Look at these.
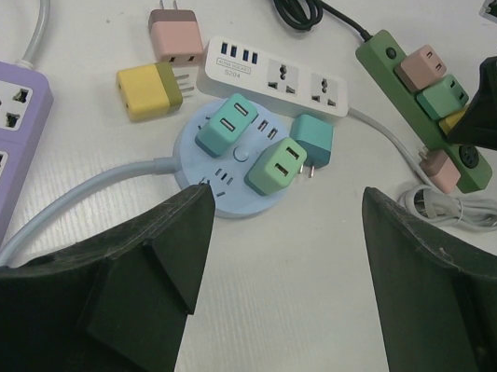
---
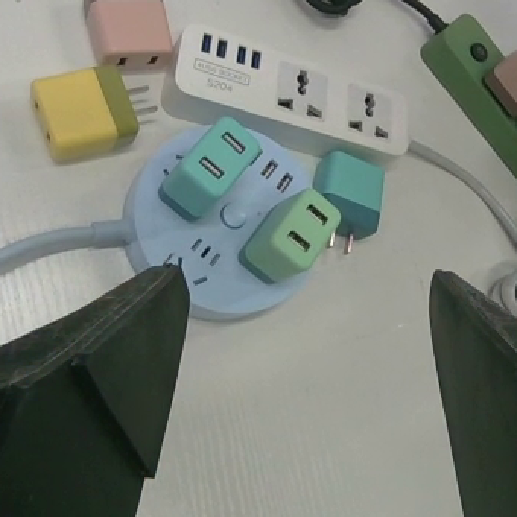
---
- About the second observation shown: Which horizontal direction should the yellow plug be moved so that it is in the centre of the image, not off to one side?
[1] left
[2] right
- [2]
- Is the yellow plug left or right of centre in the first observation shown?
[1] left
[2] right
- [1]
